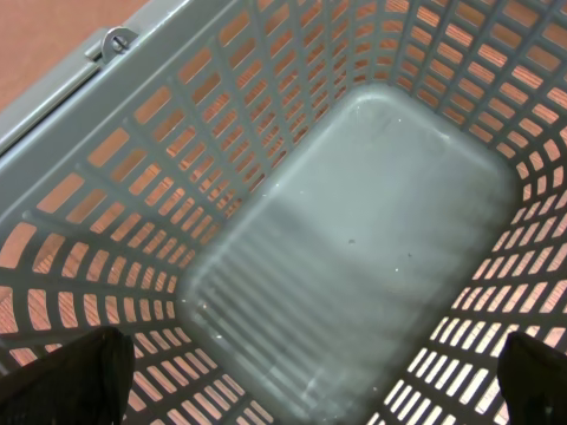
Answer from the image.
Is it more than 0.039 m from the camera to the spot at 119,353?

yes

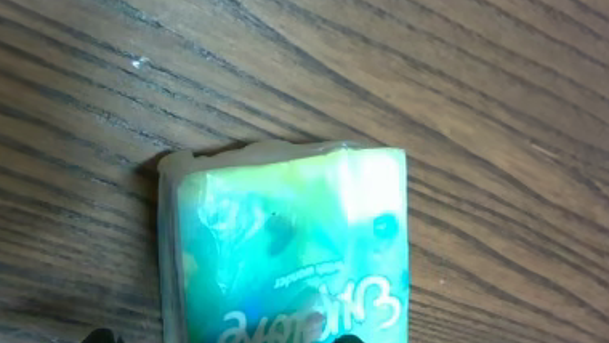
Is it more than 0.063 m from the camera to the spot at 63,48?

yes

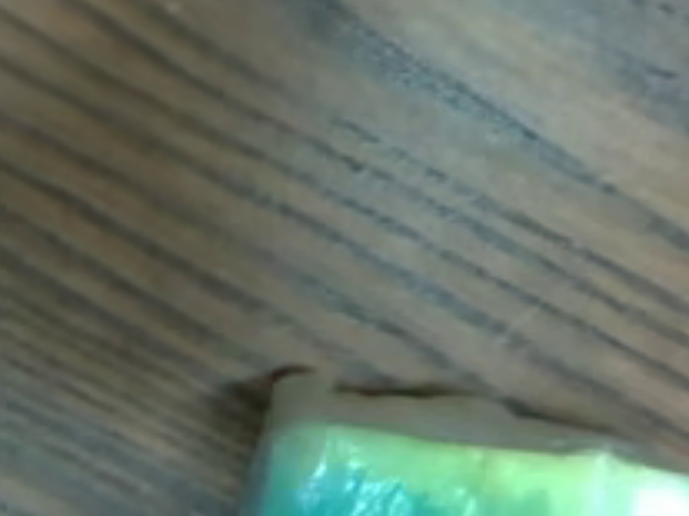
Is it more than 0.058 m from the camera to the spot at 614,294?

yes

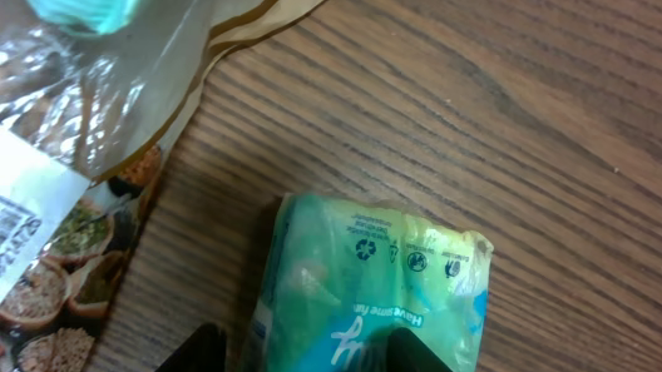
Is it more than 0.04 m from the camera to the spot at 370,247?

yes

